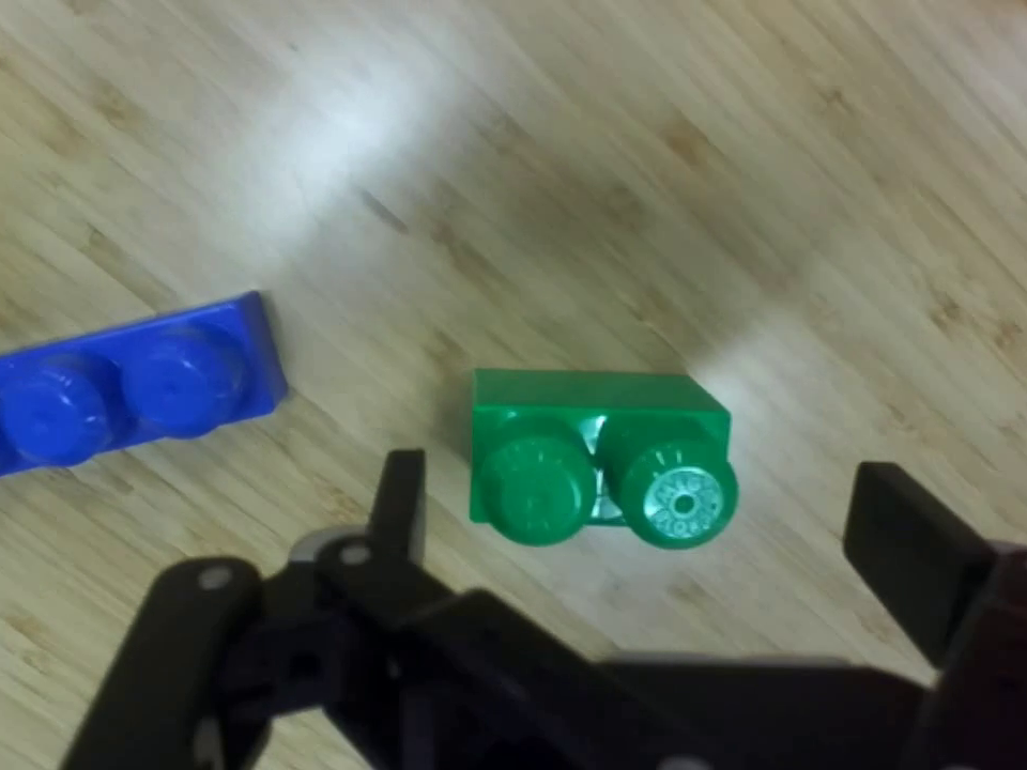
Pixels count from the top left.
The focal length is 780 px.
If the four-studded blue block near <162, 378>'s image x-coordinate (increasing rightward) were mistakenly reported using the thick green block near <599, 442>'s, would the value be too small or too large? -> Too large.
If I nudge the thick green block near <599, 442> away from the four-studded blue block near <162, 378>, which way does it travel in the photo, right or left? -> Right.
